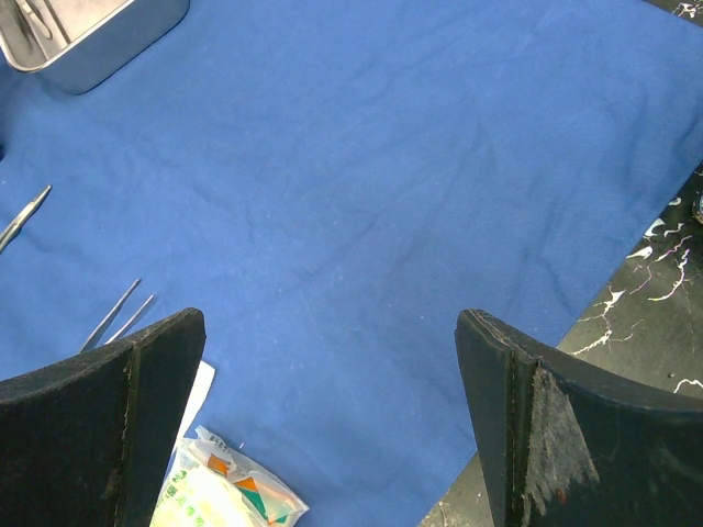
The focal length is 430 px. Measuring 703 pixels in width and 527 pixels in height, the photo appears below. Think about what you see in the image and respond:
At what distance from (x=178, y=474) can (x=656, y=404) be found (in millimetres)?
269

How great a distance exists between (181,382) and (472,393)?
0.285 feet

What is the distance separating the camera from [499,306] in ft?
0.907

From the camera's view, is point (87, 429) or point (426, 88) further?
point (426, 88)

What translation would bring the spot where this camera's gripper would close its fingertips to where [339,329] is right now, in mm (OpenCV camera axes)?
(0, 26, 144)

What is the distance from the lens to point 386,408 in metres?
0.277

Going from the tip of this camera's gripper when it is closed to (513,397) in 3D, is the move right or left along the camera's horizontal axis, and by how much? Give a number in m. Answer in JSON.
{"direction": "right", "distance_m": 0.045}

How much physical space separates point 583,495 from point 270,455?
0.249 metres

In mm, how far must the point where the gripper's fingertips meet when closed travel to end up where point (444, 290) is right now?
152

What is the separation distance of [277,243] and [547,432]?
0.254 meters

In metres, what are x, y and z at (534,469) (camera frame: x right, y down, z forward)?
(0.038, 0.042, 0.090)

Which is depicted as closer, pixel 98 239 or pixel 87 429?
pixel 87 429

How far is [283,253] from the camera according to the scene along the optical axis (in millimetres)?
313

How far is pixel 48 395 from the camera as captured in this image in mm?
71

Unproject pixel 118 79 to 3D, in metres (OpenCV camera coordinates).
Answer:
(-0.207, -0.166, 0.377)

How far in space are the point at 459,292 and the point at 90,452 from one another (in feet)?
0.772

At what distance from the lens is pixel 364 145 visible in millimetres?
317

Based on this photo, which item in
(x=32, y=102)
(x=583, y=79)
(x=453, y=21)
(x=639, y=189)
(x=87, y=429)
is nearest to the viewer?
(x=87, y=429)

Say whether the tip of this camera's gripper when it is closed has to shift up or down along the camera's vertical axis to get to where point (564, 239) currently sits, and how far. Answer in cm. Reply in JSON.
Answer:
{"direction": "up", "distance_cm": 3.5}

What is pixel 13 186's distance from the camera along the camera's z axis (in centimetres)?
37.6

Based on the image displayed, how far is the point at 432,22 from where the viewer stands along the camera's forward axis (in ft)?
1.069

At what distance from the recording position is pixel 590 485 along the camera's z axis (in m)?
0.070

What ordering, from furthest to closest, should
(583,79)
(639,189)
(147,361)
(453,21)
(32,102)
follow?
(32,102), (453,21), (583,79), (639,189), (147,361)

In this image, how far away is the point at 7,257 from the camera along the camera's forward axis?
0.363 m

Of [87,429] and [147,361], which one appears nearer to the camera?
[87,429]

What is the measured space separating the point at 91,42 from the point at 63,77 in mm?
41

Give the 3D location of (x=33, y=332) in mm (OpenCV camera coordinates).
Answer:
(-256, 52, 344)
